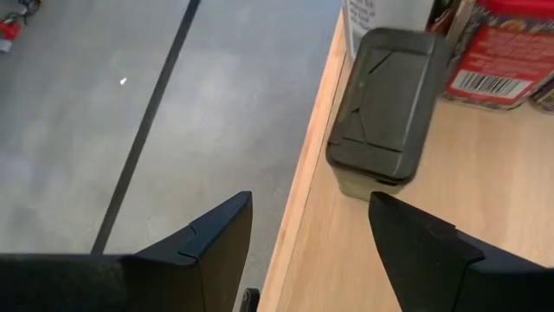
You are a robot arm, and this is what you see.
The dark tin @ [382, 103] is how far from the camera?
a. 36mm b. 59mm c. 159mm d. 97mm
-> d.
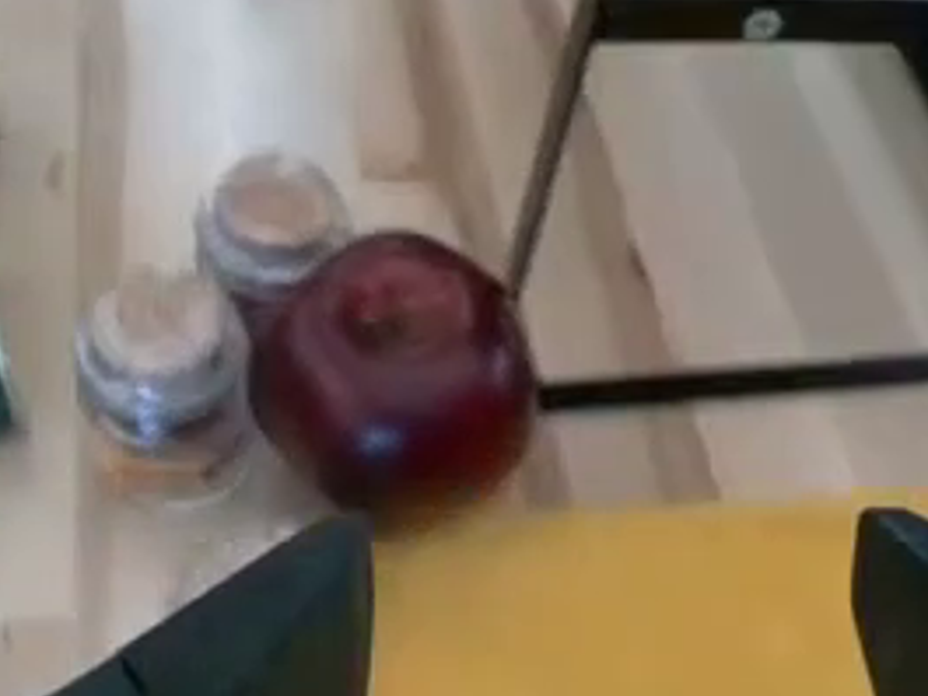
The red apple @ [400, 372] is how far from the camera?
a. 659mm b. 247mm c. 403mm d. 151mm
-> b.
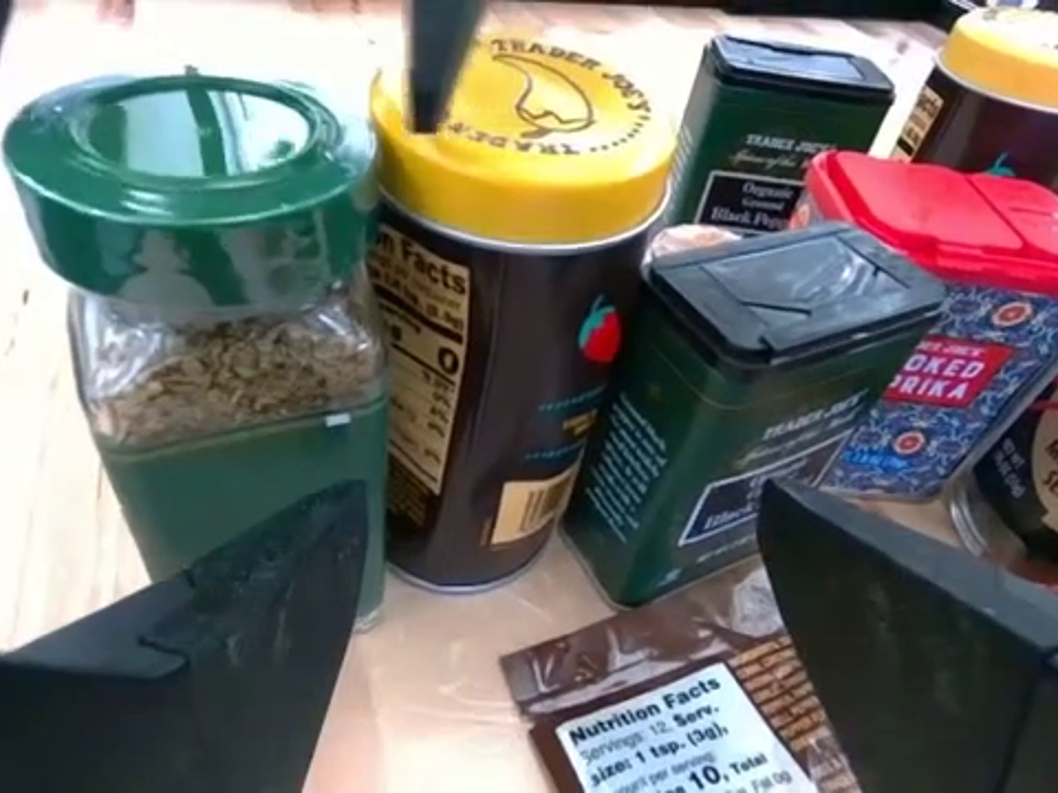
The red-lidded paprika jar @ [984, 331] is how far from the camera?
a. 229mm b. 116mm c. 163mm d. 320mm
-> c.
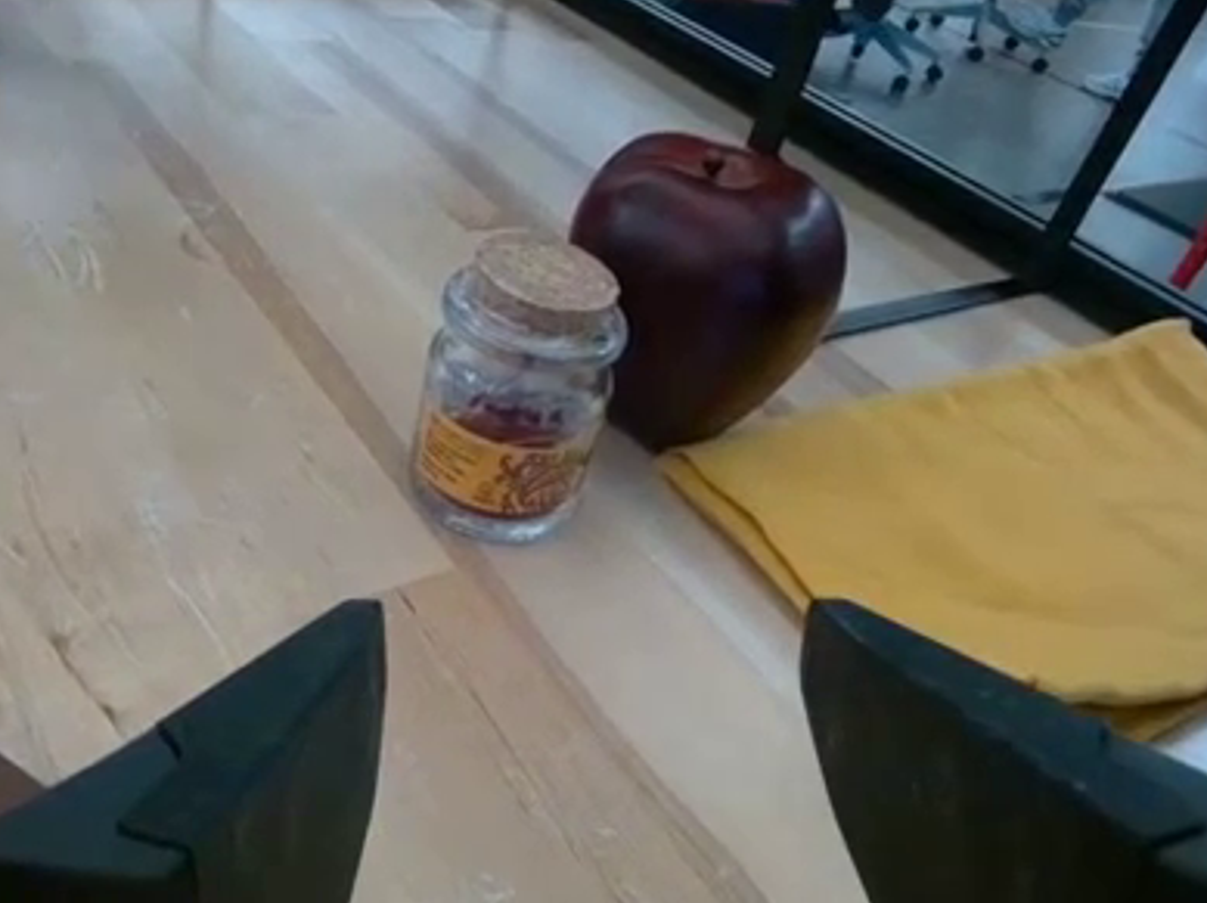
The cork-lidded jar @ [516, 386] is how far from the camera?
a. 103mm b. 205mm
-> b.
